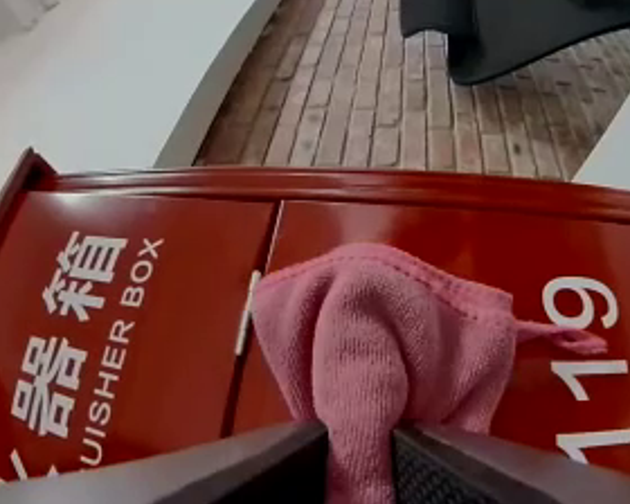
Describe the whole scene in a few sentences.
A gripper holds a bunched pink cloth against a glossy red fire extinguisher box with white lettering. Behind the box are white surfaces and an area of brick, with part of a black object at the top right.
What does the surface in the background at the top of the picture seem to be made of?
It seems to be made of bricks.
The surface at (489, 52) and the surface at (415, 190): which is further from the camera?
The surface at (489, 52).
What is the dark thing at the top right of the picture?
It is a smooth black object with a curved edge, only partly in view.
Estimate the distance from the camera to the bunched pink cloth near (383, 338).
About 10.3 centimetres.
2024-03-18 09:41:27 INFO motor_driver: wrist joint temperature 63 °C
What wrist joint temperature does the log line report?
63 °C
